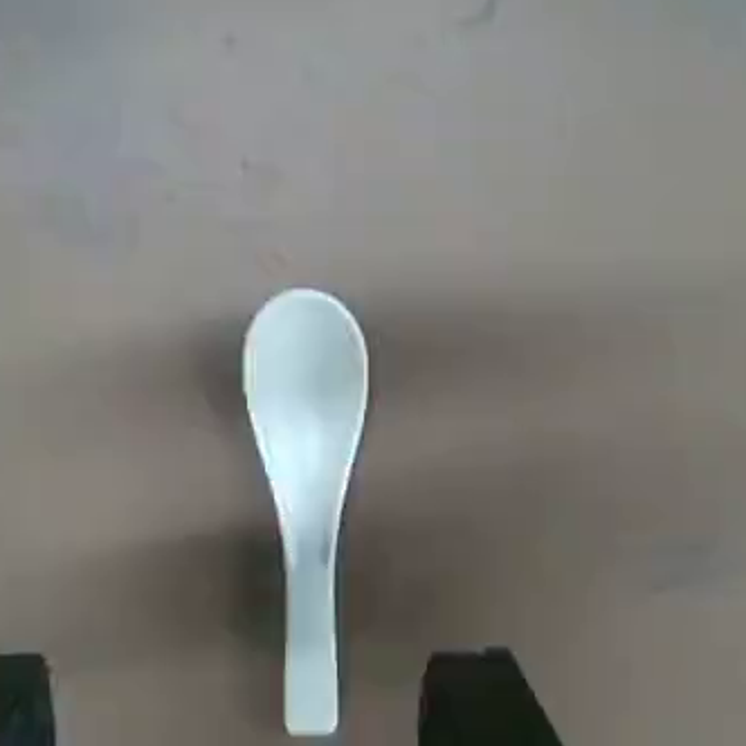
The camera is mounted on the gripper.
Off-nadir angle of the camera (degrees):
10 deg
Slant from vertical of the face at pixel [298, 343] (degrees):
83 deg
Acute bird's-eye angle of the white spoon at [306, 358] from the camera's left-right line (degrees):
89 deg
